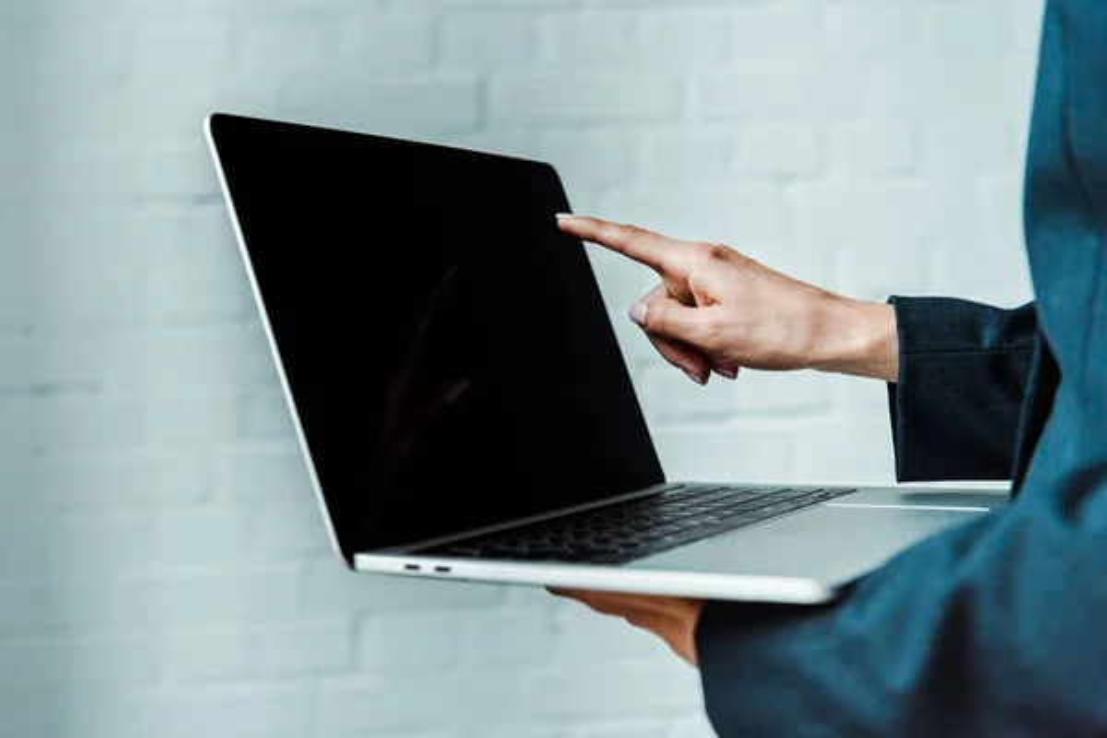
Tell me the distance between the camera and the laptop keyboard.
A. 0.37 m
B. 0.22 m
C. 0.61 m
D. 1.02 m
D
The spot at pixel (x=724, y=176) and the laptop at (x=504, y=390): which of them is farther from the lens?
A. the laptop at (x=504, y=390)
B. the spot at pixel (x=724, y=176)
B
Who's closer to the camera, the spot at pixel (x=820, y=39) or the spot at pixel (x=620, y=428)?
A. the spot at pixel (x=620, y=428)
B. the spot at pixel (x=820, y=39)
A
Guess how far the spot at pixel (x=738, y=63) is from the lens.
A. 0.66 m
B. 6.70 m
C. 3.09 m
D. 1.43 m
D
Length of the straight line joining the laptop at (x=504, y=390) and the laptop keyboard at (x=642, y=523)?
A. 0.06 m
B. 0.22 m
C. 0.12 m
C
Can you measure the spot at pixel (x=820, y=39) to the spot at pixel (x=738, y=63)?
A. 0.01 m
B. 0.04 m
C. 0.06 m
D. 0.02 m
C
